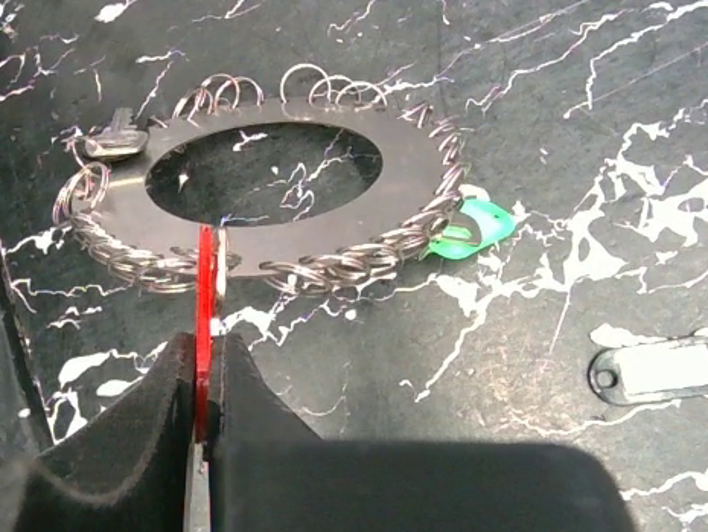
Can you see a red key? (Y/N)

Y

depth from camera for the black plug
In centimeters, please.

I don't see any black plug in this image.

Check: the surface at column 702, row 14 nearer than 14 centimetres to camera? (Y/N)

N

